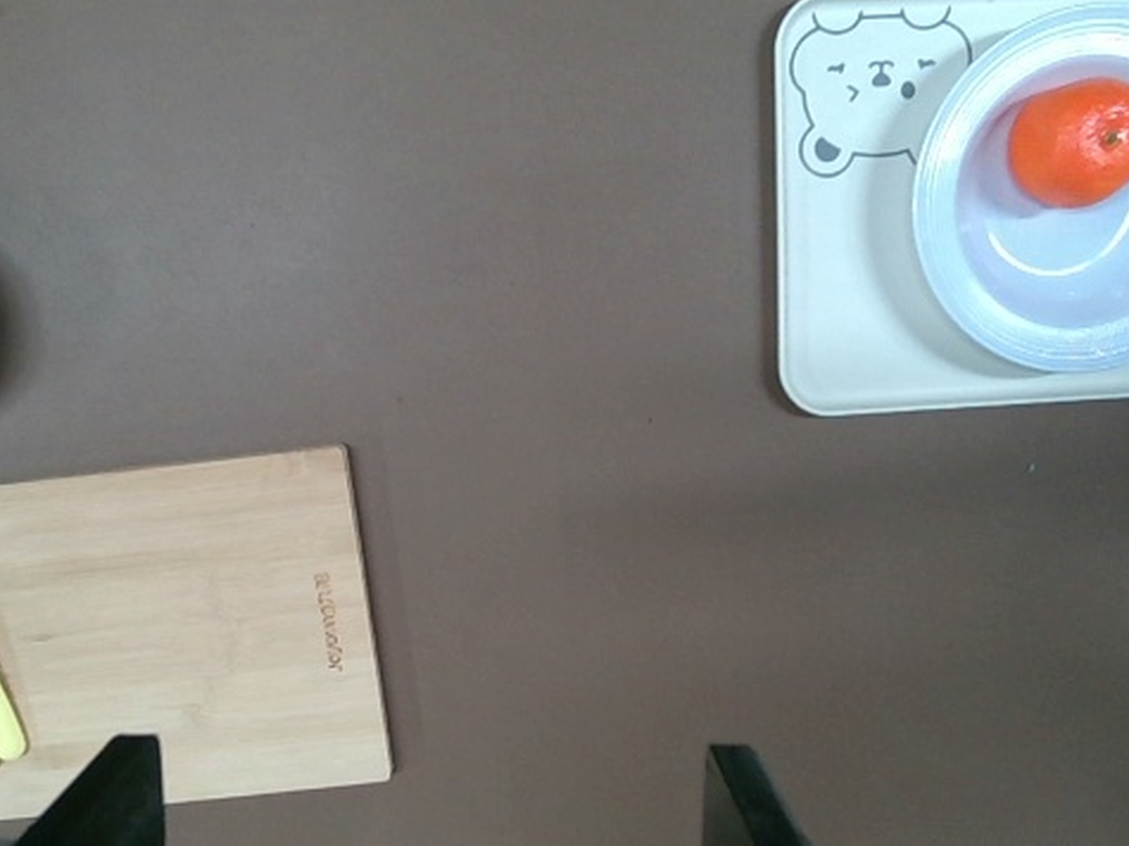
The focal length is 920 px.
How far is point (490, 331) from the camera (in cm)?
60.4
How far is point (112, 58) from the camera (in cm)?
57.3
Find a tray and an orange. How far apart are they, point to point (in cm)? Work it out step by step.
Tray: pixel (868, 58), depth ≈ 57.6 cm
Orange: pixel (1080, 139), depth ≈ 53.5 cm
Difference across the image ≈ 12.5 cm
Depth difference = 57.6 − 53.5 = 4.1 cm
Straight-line distance = √(difference across the image² + depth difference²) = √(12.5² + 4.1²) = 13.2 cm
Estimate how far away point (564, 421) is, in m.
0.61
